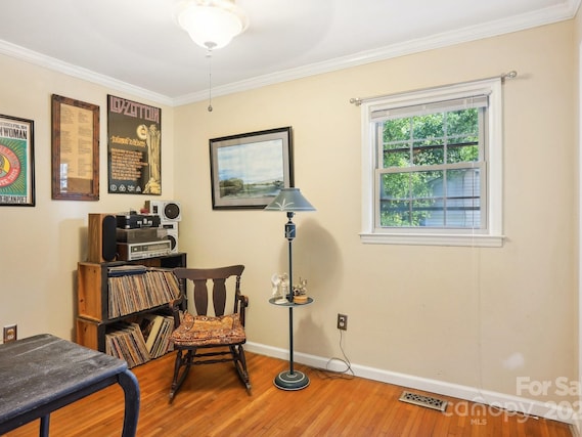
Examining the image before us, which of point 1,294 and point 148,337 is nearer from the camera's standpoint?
point 1,294

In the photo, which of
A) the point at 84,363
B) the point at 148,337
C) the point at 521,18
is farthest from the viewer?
the point at 148,337

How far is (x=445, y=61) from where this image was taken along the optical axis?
2.42 metres

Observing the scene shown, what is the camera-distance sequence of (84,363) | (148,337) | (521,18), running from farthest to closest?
(148,337) > (521,18) > (84,363)

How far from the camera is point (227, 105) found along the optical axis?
3397mm

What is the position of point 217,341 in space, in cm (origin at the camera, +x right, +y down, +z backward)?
(-51, 85, -247)

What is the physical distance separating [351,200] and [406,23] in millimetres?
1242

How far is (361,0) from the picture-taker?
2008mm

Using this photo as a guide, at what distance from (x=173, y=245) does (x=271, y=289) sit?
3.54 feet

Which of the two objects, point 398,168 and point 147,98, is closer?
point 398,168

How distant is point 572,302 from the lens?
2.09m

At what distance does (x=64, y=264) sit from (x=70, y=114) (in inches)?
48.1

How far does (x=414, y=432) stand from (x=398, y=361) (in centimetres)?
59

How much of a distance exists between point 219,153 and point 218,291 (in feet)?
4.40

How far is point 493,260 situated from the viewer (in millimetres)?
2295

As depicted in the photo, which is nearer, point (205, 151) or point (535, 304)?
point (535, 304)

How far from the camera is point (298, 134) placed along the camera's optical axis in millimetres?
3002

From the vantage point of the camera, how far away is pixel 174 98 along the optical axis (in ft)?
12.2

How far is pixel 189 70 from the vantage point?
2.98 metres

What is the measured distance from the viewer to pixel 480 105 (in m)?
2.33

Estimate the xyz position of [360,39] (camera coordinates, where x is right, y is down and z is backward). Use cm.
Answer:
(48, -124, -246)

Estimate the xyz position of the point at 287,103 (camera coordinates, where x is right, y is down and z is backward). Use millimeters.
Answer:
(-26, -983, -3053)

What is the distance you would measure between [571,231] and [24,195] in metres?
3.66
